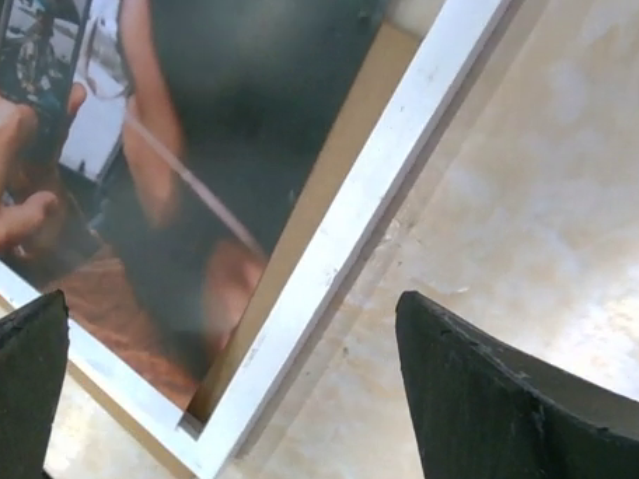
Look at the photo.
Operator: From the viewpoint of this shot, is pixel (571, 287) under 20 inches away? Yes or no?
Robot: yes
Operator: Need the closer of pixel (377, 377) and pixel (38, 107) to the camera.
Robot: pixel (377, 377)
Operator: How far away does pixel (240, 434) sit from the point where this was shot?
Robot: about 13 inches
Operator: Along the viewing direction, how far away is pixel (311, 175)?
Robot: about 13 inches
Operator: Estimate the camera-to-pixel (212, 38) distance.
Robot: about 13 inches
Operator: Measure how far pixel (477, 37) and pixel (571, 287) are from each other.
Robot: about 5 inches
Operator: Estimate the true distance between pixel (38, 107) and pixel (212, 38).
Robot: about 5 inches
